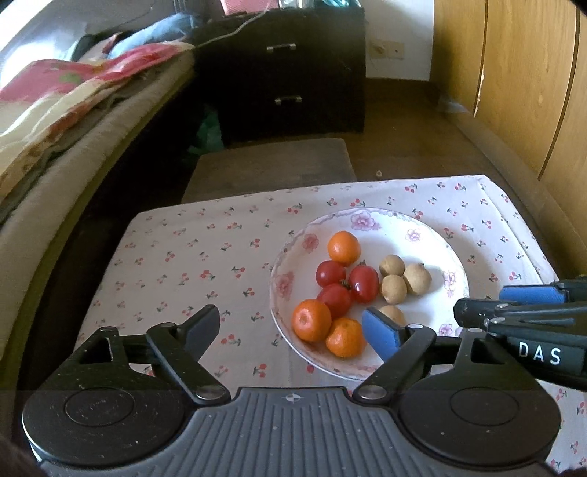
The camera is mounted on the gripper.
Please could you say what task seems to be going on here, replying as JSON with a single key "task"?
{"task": "handling the produce-like items on a plate with a gripper"}

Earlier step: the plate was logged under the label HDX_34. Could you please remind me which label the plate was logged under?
HDX_34

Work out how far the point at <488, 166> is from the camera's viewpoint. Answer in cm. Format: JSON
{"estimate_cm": 80.6}

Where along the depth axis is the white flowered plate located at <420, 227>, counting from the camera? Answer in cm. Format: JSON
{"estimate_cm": 26.8}

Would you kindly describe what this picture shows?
A black gripper with blue tips is held over a plate of toy-like fruits and vegetables on a table with a small floral print, with a sofa and dark furniture nearby.

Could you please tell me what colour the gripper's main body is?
The gripper's main body is black.

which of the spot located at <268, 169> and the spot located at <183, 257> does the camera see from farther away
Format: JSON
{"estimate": "spot located at <268, 169>"}

